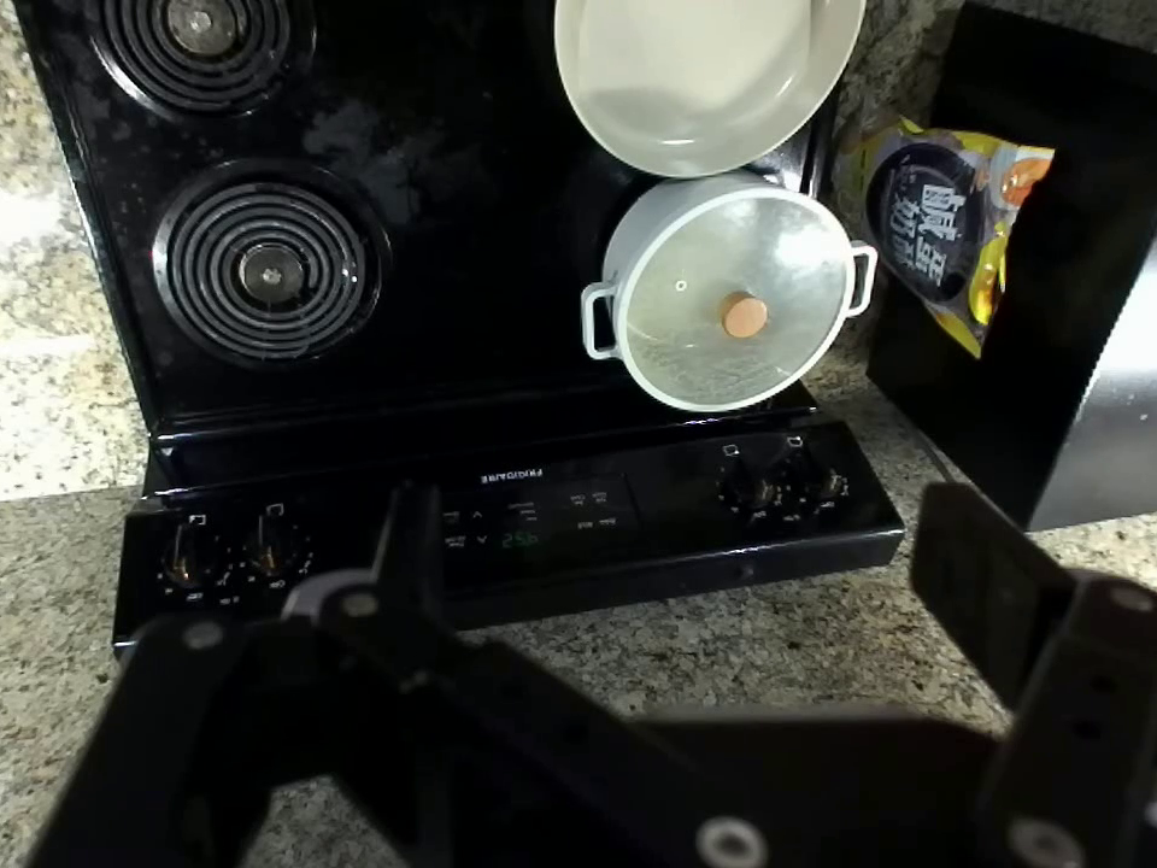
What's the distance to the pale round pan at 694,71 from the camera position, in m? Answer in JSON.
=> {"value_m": 0.818}
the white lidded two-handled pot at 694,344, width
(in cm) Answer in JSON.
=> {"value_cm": 24.4}
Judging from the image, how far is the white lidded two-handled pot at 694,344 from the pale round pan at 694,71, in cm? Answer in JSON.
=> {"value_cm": 25.4}
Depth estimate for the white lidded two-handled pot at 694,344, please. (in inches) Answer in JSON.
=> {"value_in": 34.7}
